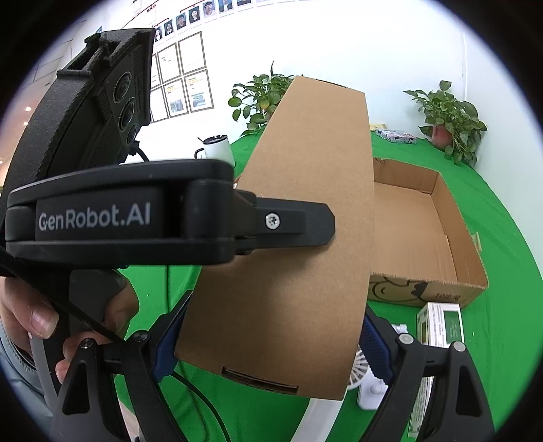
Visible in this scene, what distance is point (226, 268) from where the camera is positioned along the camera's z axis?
88 mm

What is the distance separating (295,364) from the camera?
0.231 ft

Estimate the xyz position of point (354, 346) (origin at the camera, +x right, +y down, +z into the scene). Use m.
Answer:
(0.033, 0.046, 0.072)

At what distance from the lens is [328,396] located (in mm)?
64

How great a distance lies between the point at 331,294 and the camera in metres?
0.08

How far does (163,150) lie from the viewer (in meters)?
1.67

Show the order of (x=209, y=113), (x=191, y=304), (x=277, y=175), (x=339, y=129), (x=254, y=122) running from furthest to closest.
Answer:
(x=209, y=113), (x=254, y=122), (x=339, y=129), (x=277, y=175), (x=191, y=304)

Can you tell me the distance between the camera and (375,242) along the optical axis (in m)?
0.33

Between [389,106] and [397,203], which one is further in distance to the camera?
[389,106]

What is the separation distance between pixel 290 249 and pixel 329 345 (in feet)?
0.15

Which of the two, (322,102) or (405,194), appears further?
(405,194)

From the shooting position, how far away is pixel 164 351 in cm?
6.5

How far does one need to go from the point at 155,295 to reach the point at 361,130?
35.3 cm

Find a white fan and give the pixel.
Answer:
(370, 377)

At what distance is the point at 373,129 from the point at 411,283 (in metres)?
1.00

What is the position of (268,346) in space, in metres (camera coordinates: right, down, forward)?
(-0.002, 0.044, 0.074)

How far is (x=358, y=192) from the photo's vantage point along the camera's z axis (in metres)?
0.10

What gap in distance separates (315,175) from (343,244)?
41 mm
